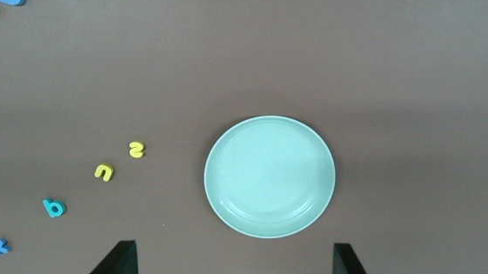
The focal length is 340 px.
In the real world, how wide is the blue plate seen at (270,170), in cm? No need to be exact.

20 centimeters

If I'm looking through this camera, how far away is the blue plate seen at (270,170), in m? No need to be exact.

0.53 meters

